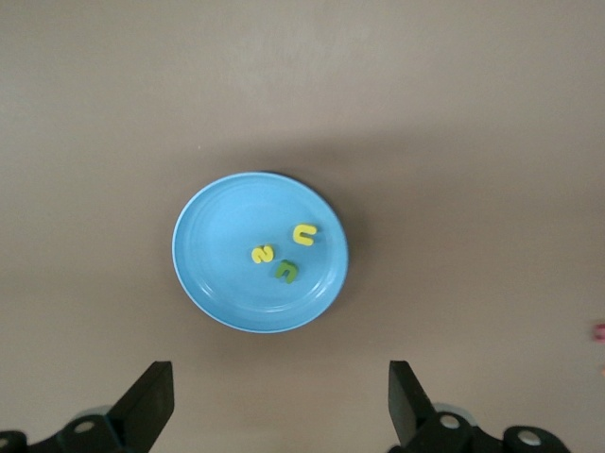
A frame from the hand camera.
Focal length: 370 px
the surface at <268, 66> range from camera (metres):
0.37
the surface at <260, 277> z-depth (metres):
0.44
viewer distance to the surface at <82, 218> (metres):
0.43
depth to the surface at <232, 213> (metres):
0.41
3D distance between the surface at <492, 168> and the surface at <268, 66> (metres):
0.26
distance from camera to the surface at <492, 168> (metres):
0.40
